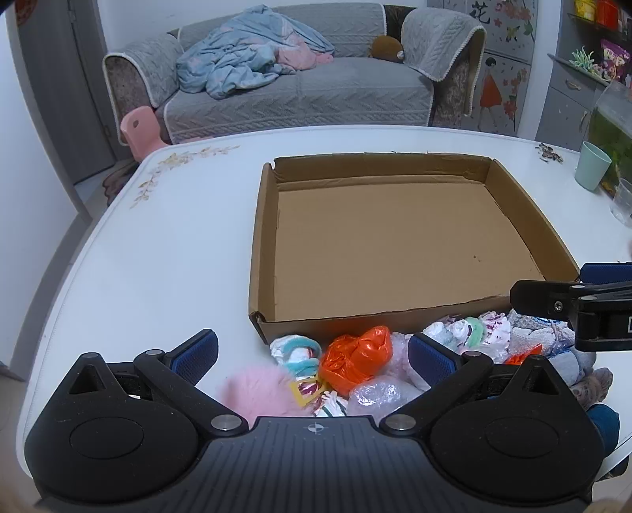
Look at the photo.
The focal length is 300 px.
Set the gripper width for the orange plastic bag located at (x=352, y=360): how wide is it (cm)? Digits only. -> 5.5
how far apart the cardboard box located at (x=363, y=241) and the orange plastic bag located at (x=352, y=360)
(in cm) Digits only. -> 15.7
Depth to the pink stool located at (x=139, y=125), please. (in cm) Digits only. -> 88.1
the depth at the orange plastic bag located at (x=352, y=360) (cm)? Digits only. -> 19.0
